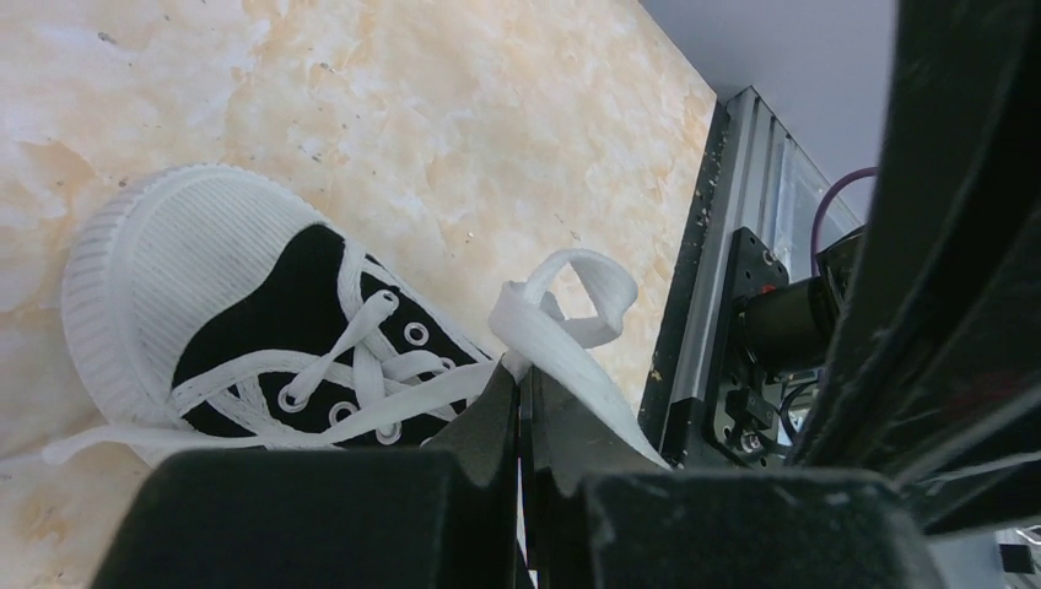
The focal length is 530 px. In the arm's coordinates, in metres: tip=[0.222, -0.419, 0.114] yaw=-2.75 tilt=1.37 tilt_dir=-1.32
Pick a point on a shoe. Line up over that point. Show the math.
Shoe: at (252, 322)
Where the gripper would land: (529, 363)
Error right in the image ≈ -0.065 m
Error up in the image ≈ 0.015 m
Image right, in the arm's axes = (cos(yaw), sin(yaw)) = (cos(-2.75), sin(-2.75)) = (-0.924, -0.382)
Image up, in the arm's axes = (-sin(yaw), cos(yaw)) = (0.382, -0.924)
Move = error right × image right + error up × image up = -0.065 × (-0.924, -0.382) + 0.015 × (0.382, -0.924) = (0.066, 0.011) m
Goal = tip + move = (0.222, -0.419) + (0.066, 0.011) = (0.288, -0.408) m
Length of the move = √(0.066² + 0.011²) = 0.067 m
Lined up to begin with (within 0.02 m)? 0.067 ≥ 0.02, so no
